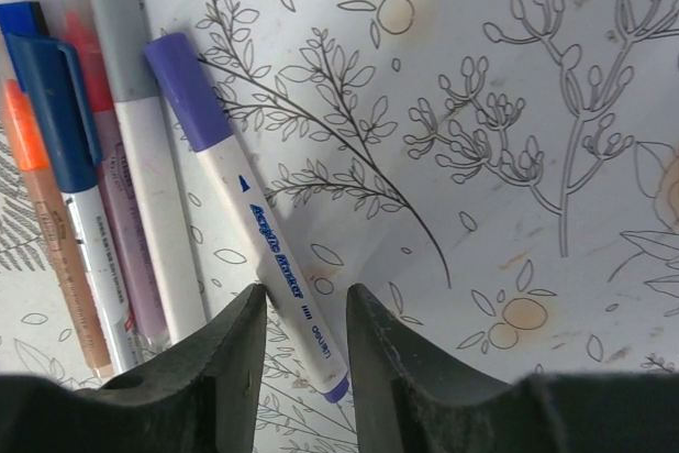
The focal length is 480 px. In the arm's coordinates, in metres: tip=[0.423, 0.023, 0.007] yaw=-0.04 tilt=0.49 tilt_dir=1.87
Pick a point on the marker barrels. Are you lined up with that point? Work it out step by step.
Marker barrels: at (277, 255)
Spot straight below the gripper: (306, 288)
Offset right in the image: about -0.008 m
Offset up in the image: about 0.012 m
Image right, in the arm's axes = (cos(yaw), sin(yaw)) = (cos(-0.04), sin(-0.04)) = (0.999, -0.040)
Image up, in the arm's axes = (-sin(yaw), cos(yaw)) = (0.040, 0.999)
Move = offset right * image right + offset up * image up = -0.008 * (0.999, -0.040) + 0.012 * (0.040, 0.999) = (-0.008, 0.012) m
Target = tip + move = (0.423, 0.023) + (-0.008, 0.012) = (0.415, 0.035) m
Length of the move = sqrt((-0.008)^2 + 0.012^2) = 0.014 m
Lined up (within 0.02 m)? 0.014 < 0.02, so yes
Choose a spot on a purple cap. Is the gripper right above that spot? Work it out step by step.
Purple cap: at (188, 90)
Spot straight below the gripper: (306, 288)
Offset right in the image: about -0.030 m
Offset up in the image: about 0.062 m
Image right, in the arm's axes = (cos(yaw), sin(yaw)) = (cos(-0.04), sin(-0.04)) = (0.999, -0.040)
Image up, in the arm's axes = (-sin(yaw), cos(yaw)) = (0.040, 0.999)
Move = offset right * image right + offset up * image up = -0.030 * (0.999, -0.040) + 0.062 * (0.040, 0.999) = (-0.027, 0.063) m
Target = tip + move = (0.423, 0.023) + (-0.027, 0.063) = (0.396, 0.086) m
Length of the move = sqrt((-0.027)^2 + 0.063^2) = 0.069 m
Lined up (within 0.02 m)? 0.069 >= 0.02, so no
